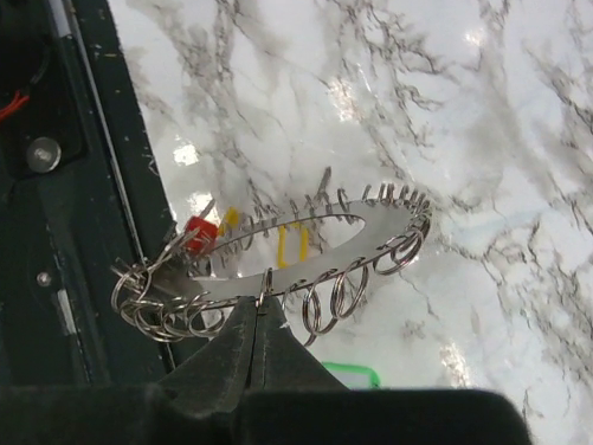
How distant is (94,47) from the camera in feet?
1.297

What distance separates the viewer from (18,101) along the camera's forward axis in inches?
14.89

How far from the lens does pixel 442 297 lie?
0.322m

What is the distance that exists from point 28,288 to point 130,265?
88 mm

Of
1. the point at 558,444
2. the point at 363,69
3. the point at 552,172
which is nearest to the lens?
the point at 558,444

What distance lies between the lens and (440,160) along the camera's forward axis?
0.338 metres

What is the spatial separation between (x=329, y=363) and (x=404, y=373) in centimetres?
5.1

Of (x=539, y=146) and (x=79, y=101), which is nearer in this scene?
(x=539, y=146)

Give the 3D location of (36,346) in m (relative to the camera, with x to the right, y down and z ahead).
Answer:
(-0.206, 0.098, 0.353)

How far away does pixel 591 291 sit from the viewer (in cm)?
31.1

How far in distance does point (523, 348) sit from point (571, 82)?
18.8cm

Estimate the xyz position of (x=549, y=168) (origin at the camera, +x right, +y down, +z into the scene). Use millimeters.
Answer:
(175, -37, 327)

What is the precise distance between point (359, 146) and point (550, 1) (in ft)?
0.563

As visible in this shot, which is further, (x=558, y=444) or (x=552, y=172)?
(x=552, y=172)

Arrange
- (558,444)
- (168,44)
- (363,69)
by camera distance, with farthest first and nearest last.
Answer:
(168,44) → (363,69) → (558,444)

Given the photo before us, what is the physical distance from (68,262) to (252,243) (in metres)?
0.152

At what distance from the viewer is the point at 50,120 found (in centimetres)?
37.9

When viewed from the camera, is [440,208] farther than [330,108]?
No

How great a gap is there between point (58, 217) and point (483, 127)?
33.3 cm

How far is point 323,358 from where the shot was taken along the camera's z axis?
326 millimetres

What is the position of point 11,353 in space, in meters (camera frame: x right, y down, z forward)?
(-0.228, 0.104, 0.355)

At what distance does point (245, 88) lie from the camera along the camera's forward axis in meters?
0.367

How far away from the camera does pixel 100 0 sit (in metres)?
0.401
